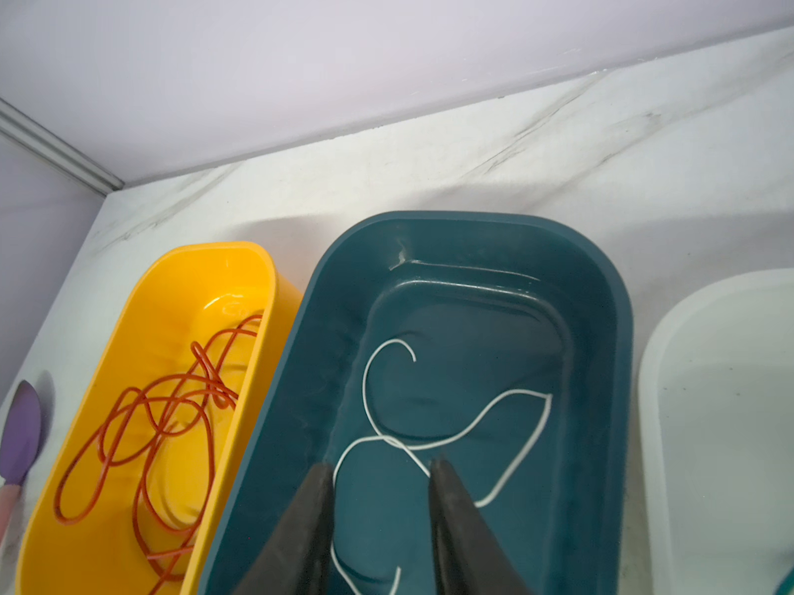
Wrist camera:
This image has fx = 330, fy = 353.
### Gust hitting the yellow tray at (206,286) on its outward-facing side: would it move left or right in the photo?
right

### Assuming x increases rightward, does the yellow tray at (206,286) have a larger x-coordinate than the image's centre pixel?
no

